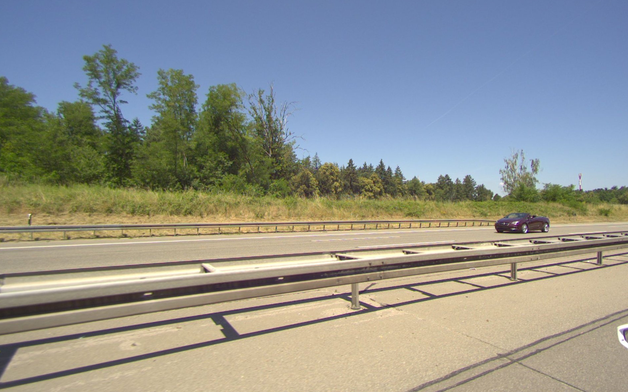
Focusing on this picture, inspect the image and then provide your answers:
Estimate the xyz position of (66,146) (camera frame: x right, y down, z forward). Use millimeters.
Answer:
(-23143, -4482, 30799)

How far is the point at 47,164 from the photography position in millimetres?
30050

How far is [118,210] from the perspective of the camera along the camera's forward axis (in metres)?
21.1

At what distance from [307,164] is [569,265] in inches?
1709

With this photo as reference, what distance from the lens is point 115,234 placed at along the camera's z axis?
731 inches

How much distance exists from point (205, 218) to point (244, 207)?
11.2 feet

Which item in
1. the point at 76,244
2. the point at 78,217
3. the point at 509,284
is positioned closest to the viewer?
the point at 509,284

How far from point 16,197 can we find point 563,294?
25282 millimetres

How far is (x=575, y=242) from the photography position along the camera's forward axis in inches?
287

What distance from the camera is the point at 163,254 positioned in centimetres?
1009

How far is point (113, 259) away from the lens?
9.04 meters

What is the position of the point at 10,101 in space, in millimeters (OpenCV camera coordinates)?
(-35165, -10524, 38192)

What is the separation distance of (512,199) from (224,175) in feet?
135

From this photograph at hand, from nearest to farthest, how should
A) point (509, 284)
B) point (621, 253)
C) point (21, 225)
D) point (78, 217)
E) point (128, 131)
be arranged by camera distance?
point (509, 284) < point (621, 253) < point (21, 225) < point (78, 217) < point (128, 131)

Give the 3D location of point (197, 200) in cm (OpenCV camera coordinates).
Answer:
(-859, 33, 2415)

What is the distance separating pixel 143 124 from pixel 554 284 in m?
78.4

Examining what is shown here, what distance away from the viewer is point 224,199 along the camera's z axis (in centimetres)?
2542

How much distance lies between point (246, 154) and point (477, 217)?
27.6m

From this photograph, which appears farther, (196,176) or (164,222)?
(196,176)

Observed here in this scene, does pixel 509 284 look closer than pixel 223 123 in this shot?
Yes

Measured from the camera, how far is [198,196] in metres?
24.5

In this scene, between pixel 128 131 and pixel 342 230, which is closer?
pixel 342 230

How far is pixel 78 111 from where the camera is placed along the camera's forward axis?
42268mm
